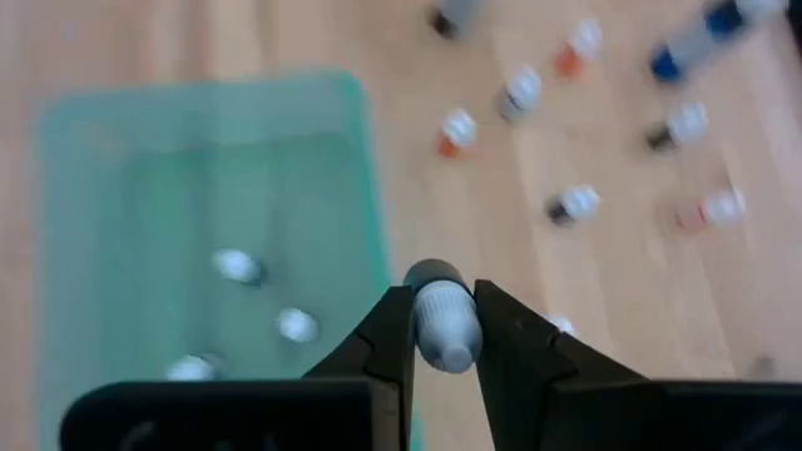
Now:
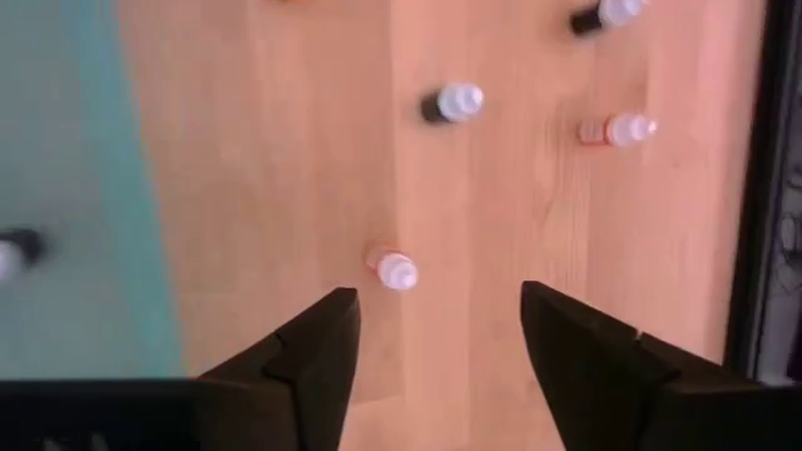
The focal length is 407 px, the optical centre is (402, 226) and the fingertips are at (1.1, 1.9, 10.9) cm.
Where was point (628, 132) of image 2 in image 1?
[722, 210]
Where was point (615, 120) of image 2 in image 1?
[707, 202]
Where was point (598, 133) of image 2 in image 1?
[695, 215]
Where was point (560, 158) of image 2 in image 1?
[668, 239]
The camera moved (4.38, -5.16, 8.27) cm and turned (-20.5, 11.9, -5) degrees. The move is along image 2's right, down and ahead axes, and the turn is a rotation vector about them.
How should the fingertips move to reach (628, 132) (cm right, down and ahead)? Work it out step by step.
In image 1: (722, 210)
Lens distortion: small
Without the rotation = (722, 210) rotated by (20.5, -11.9, 5) degrees = (624, 91)
Parallax in y = 91 - 132 = -41 px
Pixels from centre = 91 - 226 = -135 px
Depth = (focal length * move down - pixels from centre * move ahead) / parallax = (407 * (-5.16) - (-135) * 8.27) / (-41) = (-2100.12 - (-1116.45)) / (-41) = -983.67 / (-41) = 24.0 cm
Right of the camera ≈ 13.5 cm
Down from the camera ≈ -5.6 cm
Offset = (right, down, depth) - fingertips = (13.5, -5.6, 24.0) - (1.1, 1.9, 10.9) = (12.4, -7.5, 13.1) cm
Between the fingers? no
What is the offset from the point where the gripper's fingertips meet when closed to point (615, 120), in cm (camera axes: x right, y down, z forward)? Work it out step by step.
In image 1: (707, 202)
Lens distortion: small
Without the rotation = (707, 202) rotated by (20.5, -11.9, 5) degrees = (614, 82)
Parallax in y = 82 - 120 = -38 px
Pixels from centre = 82 - 226 = -144 px
Depth = (focal length * move down - pixels from centre * move ahead) / parallax = (407 * (-5.16) - (-144) * 8.27) / (-38) = (-2100.12 - (-1190.88)) / (-38) = -909.24 / (-38) = 23.9 cm
Right of the camera = (x - centre x) * depth / focal length = (615 - 402) * 23.9 / 407 = 12.5 cm
Down from the camera = (y - centre y) * depth / focal length = (120 - 226) * 23.9 / 407 = -6.2 cm
Offset = (right, down, depth) - fingertips = (12.5, -6.2, 23.9) - (1.1, 1.9, 10.9) = (11.4, -8.1, 13.0) cm
Between the fingers? no
